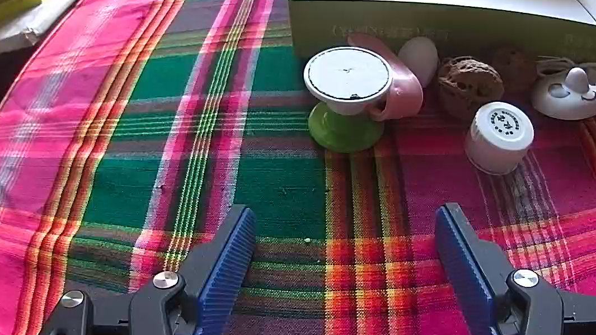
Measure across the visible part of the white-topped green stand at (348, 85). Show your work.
Physical size ≈ 4.3 cm
Endpoints: (345, 47), (354, 151)
Size in the image = √((354 - 345)² + (151 - 47)²) = 104 px
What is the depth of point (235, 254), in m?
0.095
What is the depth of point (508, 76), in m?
0.152
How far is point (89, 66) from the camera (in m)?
0.190
